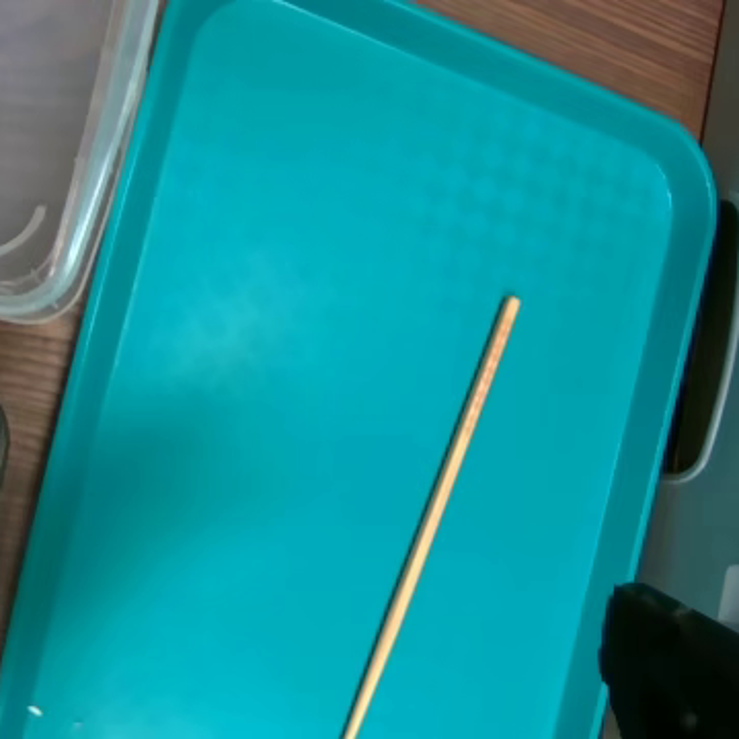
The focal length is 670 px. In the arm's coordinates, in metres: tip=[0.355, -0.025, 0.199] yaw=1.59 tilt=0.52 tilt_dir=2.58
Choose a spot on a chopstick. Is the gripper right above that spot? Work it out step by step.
Chopstick: at (471, 413)
Spot straight below the gripper: (145, 434)
Offset right in the picture ≈ 0.160 m
Offset up in the picture ≈ 0.007 m
Picture right, in the arm's axes = (cos(yaw), sin(yaw)) = (cos(1.59), sin(1.59)) = (-0.019, 1.000)
Picture up, in the arm's axes = (-sin(yaw), cos(yaw)) = (-1.000, -0.019)
Move = offset right × picture right + offset up × picture up = 0.160 × (-0.019, 1.000) + 0.007 × (-1.000, -0.019) = (-0.010, 0.160) m
New position = tip + move = (0.355, -0.025) + (-0.010, 0.160) = (0.345, 0.135) m
Length of the move = √((-0.010)² + 0.160²) = 0.160 m
Lined up (within 0.02 m)? 0.160 ≥ 0.02, so no
